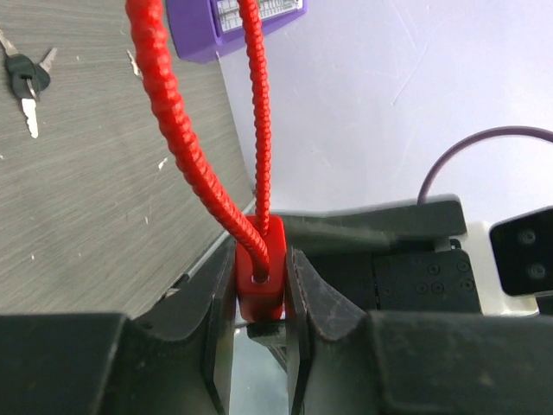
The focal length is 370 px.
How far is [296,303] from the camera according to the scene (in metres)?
0.093

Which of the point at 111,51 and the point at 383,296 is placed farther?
the point at 111,51

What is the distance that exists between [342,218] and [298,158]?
0.636 meters

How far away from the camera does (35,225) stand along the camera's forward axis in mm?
316

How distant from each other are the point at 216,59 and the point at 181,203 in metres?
0.280

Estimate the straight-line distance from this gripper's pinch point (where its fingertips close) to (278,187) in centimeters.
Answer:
69.2

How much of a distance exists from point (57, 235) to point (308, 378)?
33.2cm

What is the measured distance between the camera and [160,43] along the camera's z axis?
0.072m

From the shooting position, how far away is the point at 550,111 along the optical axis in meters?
0.674

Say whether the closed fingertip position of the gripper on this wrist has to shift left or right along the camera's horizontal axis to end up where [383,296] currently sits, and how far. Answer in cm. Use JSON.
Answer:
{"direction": "right", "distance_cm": 6.5}

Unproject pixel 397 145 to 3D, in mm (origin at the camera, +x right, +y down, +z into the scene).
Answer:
(241, -123, 750)

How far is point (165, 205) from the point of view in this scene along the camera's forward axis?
0.499 meters

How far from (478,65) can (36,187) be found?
70.8 centimetres

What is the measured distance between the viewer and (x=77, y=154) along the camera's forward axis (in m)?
0.368

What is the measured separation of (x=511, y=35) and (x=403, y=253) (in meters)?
0.633

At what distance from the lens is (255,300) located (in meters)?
0.124

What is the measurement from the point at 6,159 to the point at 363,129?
24.18 inches

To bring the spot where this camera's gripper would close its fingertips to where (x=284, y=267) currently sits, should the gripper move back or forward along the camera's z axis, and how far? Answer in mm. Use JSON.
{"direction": "back", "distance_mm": 25}

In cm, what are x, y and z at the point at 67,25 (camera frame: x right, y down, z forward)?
(-21.5, -18.7, 37.5)

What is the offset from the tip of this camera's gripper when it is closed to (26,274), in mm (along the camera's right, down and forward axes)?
(-201, 37, 154)

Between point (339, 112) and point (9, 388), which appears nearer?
point (9, 388)

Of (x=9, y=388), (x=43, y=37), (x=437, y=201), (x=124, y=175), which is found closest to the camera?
(x=9, y=388)

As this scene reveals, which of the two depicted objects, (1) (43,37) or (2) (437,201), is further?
(1) (43,37)

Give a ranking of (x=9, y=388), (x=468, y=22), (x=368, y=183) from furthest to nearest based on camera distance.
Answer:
(x=368, y=183) > (x=468, y=22) > (x=9, y=388)

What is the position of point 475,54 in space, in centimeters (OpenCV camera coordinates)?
(35.1, -26.9, 66.4)

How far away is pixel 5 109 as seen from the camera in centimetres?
30.1

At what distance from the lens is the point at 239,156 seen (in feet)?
2.513
